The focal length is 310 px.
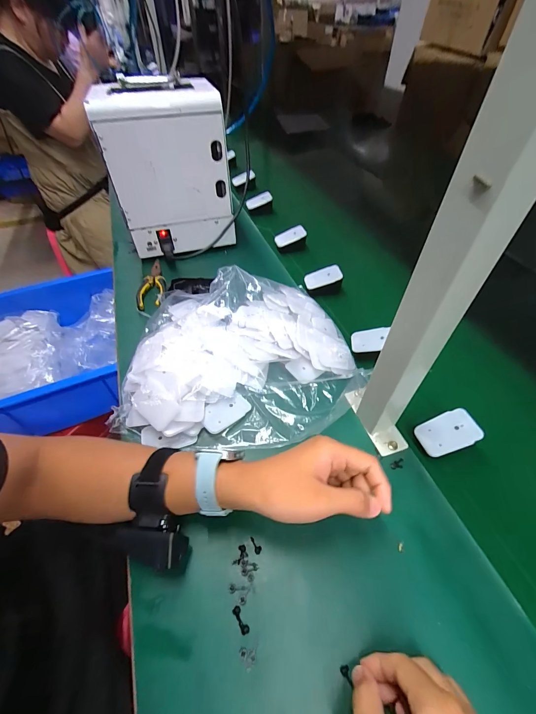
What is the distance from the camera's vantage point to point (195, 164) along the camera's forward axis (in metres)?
0.567

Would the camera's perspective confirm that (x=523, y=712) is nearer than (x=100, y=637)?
Yes

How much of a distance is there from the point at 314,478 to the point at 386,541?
0.399 feet

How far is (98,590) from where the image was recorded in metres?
0.425

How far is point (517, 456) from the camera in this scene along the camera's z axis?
0.617 m

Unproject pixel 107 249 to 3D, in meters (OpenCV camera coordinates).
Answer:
(-0.658, -0.441, 1.278)

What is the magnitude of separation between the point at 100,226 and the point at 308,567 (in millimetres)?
1364

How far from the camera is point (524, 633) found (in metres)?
0.275

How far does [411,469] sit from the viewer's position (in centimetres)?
38.0

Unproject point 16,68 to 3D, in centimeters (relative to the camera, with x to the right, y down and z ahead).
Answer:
(-74.6, -85.6, 92.3)

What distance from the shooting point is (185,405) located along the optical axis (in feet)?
1.330

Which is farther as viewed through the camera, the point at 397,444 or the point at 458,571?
the point at 397,444

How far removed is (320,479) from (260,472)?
5.8 cm

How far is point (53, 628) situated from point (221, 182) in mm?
727

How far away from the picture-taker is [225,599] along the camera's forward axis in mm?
298

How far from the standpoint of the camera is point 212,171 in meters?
0.583

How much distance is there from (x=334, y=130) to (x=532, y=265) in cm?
128.6

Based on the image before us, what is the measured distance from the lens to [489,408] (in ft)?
2.130

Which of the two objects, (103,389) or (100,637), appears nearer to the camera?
(100,637)

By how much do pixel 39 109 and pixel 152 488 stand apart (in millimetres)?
1311

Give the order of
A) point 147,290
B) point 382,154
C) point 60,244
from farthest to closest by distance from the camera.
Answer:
point 382,154
point 60,244
point 147,290

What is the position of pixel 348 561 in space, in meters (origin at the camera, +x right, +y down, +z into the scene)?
(0.084, 0.213, 0.325)

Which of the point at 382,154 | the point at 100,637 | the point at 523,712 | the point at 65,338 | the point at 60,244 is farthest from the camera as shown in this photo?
the point at 382,154
